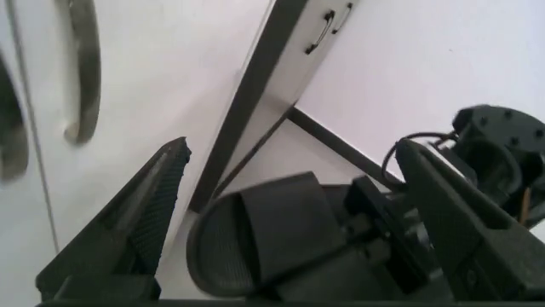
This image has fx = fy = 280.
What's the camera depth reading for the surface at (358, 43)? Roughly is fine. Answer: 977 millimeters.
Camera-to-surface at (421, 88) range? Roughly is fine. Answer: 1014 millimeters.
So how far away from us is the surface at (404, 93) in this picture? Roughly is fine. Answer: 1029 millimeters.
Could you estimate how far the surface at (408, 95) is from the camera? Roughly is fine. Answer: 1029 millimeters.
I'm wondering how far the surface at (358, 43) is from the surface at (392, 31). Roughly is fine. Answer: 119 millimeters.
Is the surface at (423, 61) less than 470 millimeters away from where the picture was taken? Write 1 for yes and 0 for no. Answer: 0
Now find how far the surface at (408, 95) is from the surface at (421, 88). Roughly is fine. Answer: 51 millimeters.
